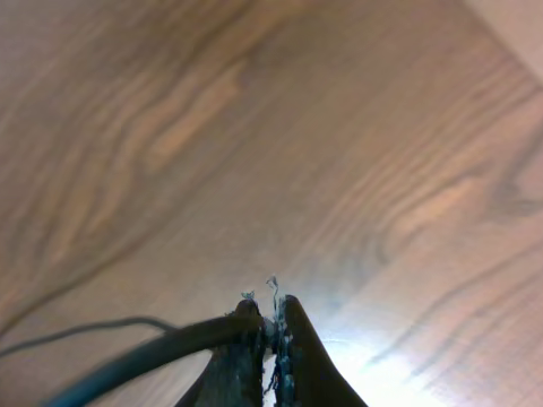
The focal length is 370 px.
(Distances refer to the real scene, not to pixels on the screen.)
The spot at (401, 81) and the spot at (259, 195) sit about 14.3 cm from each other.
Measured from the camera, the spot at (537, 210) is 29.0 cm away.
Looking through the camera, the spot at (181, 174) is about 29.2 cm away.
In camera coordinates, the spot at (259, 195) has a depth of 29.1 cm.
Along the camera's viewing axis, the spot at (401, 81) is 29.1 cm out.
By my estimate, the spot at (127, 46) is 29.2 cm from the camera.
